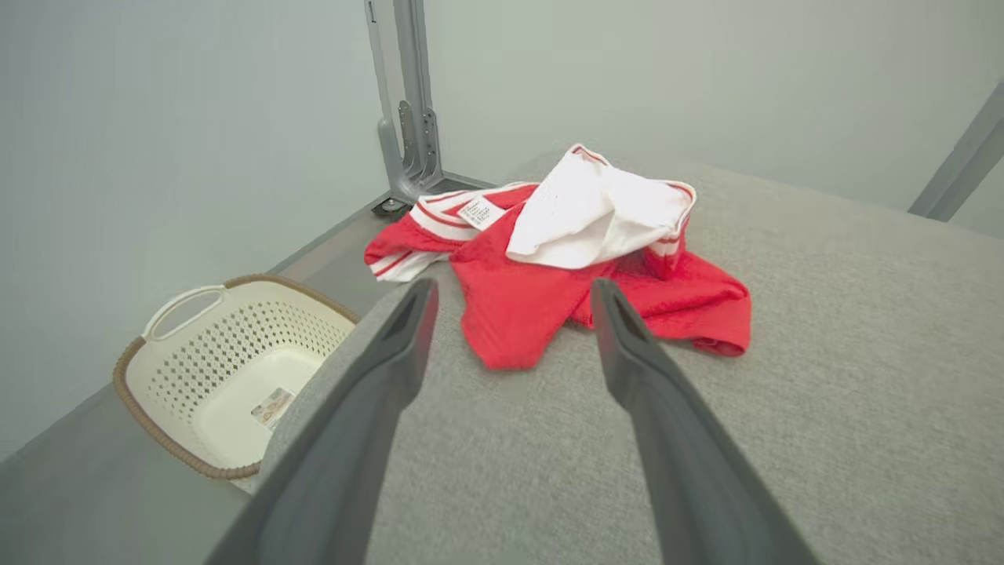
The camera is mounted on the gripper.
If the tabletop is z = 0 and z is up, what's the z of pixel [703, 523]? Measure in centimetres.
14.8 cm

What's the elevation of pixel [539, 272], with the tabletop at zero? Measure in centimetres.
2.1 cm

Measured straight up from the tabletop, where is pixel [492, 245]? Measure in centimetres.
1.8 cm

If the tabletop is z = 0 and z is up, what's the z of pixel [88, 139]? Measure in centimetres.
2.9 cm

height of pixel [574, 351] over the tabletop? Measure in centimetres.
0.0 cm

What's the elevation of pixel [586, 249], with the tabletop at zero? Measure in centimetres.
3.7 cm

